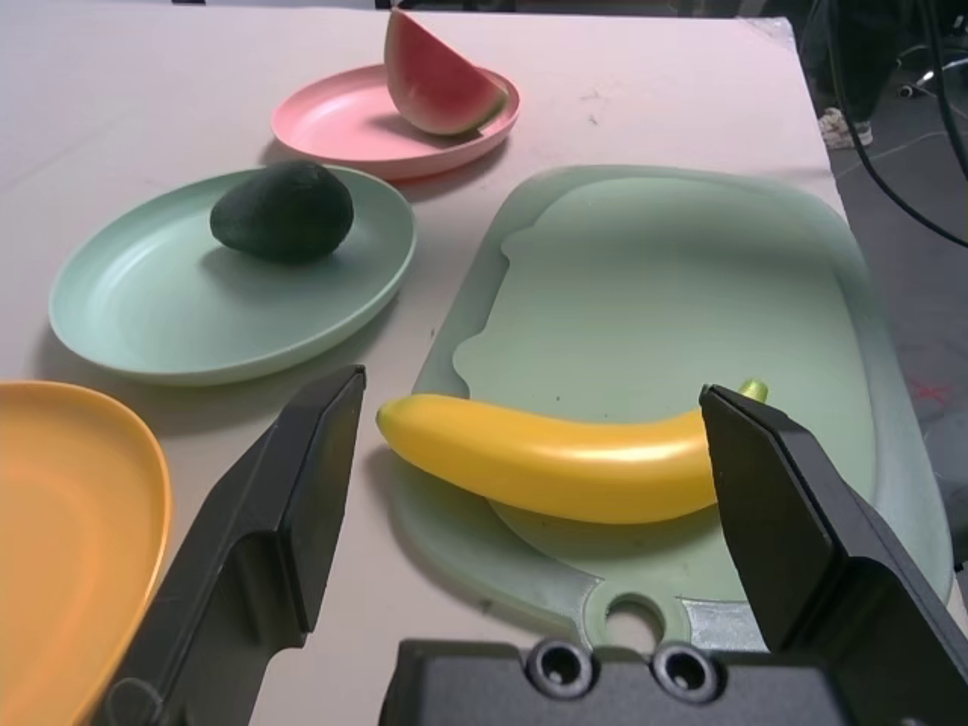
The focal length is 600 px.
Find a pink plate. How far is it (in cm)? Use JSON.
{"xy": [344, 121], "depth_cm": 47.9}
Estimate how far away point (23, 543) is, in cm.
23.4
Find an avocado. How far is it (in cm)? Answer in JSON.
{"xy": [288, 215], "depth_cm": 32.1}
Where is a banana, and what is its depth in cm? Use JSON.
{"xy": [572, 469], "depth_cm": 19.9}
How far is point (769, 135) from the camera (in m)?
0.429
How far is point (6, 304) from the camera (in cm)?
34.9
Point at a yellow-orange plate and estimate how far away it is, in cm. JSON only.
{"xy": [85, 487], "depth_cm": 24.8}
